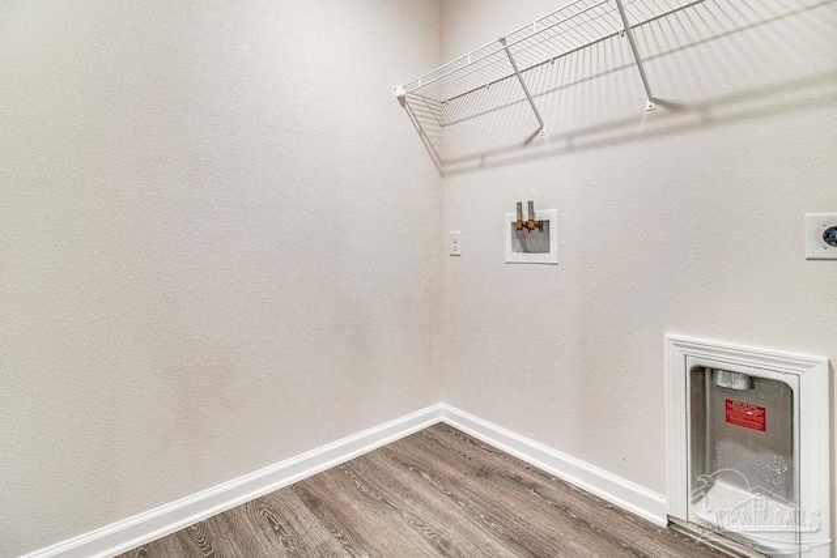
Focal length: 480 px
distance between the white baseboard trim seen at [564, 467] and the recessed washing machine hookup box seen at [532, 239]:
0.91 m
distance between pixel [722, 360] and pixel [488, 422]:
1.02 m
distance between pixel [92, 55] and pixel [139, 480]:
1.36 m
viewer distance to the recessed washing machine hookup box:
1.96 m
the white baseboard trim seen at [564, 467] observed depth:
1.89 m
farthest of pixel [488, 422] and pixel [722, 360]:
pixel [488, 422]
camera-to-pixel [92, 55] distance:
1.48 m
